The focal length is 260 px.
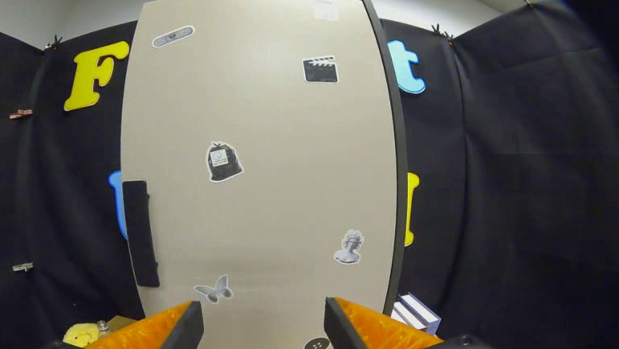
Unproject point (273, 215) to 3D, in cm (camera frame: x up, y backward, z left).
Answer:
(-4.7, -26.3, 3.6)

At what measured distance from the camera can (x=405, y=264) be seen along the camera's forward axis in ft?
2.787

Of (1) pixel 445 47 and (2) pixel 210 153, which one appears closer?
(2) pixel 210 153

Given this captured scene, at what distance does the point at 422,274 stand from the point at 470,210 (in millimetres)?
331

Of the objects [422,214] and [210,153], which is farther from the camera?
[422,214]

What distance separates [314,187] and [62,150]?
89.3 cm

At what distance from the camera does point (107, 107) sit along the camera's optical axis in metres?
0.635

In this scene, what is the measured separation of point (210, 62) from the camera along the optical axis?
254 millimetres

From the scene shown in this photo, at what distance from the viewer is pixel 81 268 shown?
1.908 ft

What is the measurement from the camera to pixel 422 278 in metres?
0.865

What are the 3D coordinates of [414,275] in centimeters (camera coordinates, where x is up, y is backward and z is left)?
(-41.1, -85.8, -40.6)

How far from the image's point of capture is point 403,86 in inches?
33.88

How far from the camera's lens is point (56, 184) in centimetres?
57.1

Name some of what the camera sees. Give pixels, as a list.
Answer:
- cabinet (258, 190)

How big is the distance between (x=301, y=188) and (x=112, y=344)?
8.99 inches

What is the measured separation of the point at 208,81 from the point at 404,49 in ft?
2.982

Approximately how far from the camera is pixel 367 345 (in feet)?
0.290

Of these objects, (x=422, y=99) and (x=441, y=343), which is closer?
(x=441, y=343)
